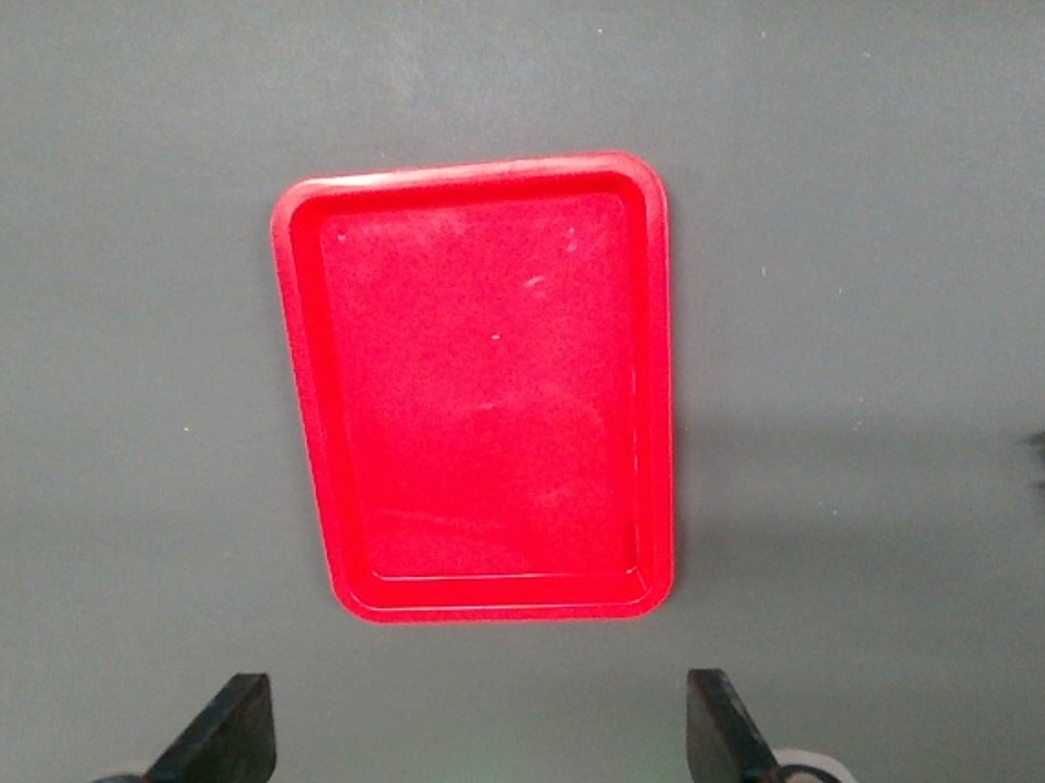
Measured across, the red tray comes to 10.4 inches.
